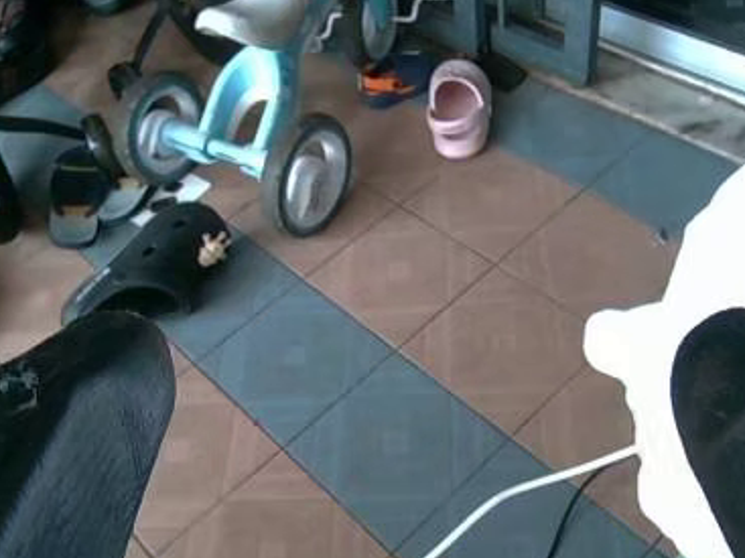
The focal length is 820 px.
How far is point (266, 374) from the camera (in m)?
1.02
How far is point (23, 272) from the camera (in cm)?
118.2
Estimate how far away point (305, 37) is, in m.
1.14
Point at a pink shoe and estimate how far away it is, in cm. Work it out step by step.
Pixel: (457, 90)
Endpoints: (429, 109), (490, 109)
Size in pixels = 490 - 429 = 61 px
True size: about 9.2 cm
Depth = focal length * true size / size in pixels = 820 * 9.2 / 61 = 123.7 cm
